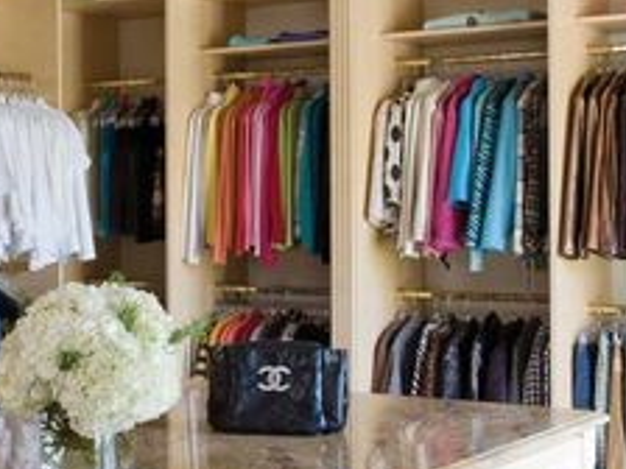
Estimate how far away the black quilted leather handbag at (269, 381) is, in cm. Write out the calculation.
Edge pixels: (207, 388), (348, 388)
True size ≈ 27.2 cm
Size in pixels = 348 - 207 = 141 px
Focal length ≈ 1370 px
Distance = focal length · true size / size in pixels = 1370 · 27.2 / 141 = 264.3 cm
